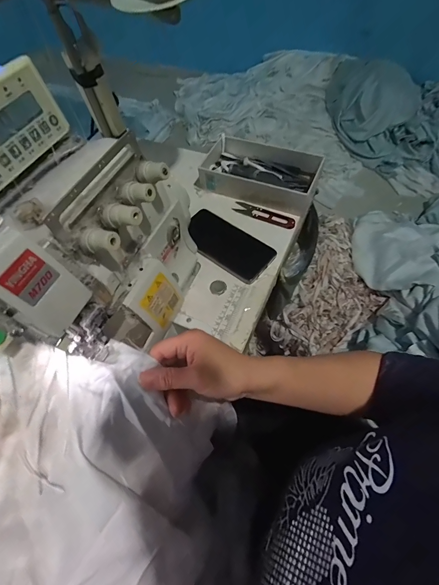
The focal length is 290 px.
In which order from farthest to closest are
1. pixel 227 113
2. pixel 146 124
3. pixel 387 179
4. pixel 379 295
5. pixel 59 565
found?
1. pixel 146 124
2. pixel 227 113
3. pixel 387 179
4. pixel 379 295
5. pixel 59 565

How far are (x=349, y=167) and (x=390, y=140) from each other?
22.5 cm

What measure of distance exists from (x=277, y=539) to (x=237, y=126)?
196.8 cm

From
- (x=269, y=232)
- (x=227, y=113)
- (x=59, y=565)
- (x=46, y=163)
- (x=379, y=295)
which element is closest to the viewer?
(x=59, y=565)

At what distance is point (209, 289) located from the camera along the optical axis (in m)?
0.457

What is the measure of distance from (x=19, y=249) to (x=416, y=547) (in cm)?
35.8

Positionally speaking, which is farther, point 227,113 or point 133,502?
point 227,113

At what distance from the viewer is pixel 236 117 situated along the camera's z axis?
1917 mm

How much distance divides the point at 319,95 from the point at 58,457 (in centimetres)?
206.7

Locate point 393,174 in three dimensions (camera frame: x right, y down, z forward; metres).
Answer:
(0.926, -0.627, 1.539)

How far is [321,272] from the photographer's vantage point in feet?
2.753

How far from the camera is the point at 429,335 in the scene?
590mm

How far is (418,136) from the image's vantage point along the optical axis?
143.3 centimetres

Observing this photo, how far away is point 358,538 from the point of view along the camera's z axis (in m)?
0.239

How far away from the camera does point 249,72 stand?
6.665 ft

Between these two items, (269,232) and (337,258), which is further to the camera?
(337,258)

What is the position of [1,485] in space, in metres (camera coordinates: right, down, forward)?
(-0.186, 0.165, 0.251)

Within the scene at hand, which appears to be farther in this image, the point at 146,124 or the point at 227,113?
the point at 146,124

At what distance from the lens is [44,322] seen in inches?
9.23

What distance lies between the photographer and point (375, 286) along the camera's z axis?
0.795 m

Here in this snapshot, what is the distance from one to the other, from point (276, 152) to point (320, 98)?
1.517m

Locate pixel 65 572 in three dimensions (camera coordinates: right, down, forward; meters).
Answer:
(-0.125, 0.227, 0.240)

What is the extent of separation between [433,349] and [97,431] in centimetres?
61.4
